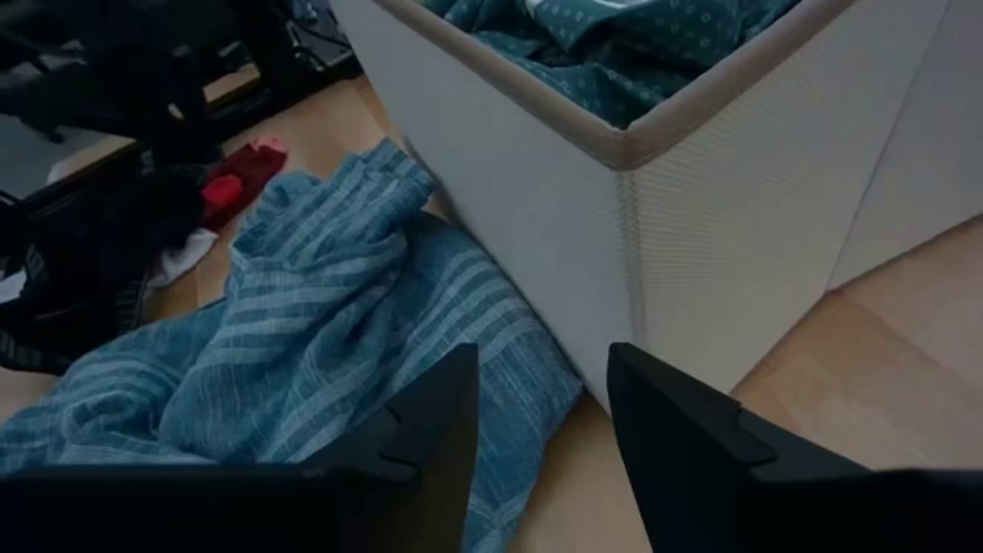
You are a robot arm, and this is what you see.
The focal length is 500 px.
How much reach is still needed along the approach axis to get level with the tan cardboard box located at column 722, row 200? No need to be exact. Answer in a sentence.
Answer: For the fingertips to be even with the tan cardboard box located at column 722, row 200, the arm must advance 37 mm.
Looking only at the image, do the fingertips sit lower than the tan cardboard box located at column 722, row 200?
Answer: Yes.
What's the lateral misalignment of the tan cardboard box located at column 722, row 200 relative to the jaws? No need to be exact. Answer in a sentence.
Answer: The lateral move that lines the hand up with the tan cardboard box located at column 722, row 200 is 50 mm to the right.
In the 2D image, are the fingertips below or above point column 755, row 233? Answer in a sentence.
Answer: In the 2D image, the fingertips are below point column 755, row 233.
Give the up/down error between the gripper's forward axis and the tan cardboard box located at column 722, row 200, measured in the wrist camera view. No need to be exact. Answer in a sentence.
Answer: The vertical component of the tan cardboard box located at column 722, row 200's offset from the gripper axis, in the wrist image, is 29 mm up.
